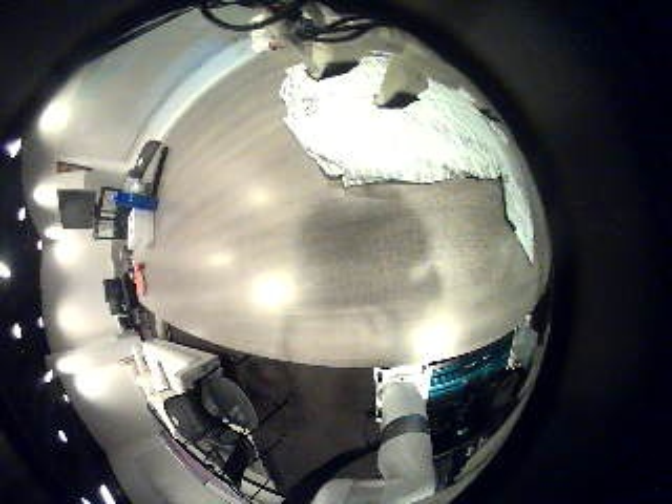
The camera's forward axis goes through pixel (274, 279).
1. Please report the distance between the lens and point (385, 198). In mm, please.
That's 196 mm.
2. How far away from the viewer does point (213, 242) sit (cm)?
I'd estimate 39.6 cm.
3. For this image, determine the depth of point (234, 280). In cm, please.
That's 36.3 cm.
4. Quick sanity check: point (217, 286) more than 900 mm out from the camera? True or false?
False.
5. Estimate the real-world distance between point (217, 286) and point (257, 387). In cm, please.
Looks like 138.1 cm.
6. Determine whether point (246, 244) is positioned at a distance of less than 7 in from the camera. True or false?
False.
